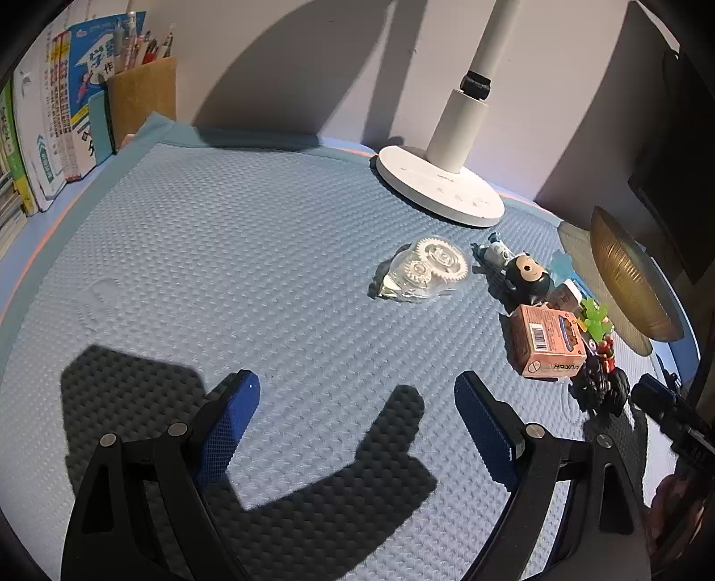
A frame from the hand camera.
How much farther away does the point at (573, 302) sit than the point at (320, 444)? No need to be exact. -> Around 8cm.
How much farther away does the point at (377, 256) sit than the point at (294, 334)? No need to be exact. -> Around 5cm.
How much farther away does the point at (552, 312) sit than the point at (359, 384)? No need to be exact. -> Around 3cm.
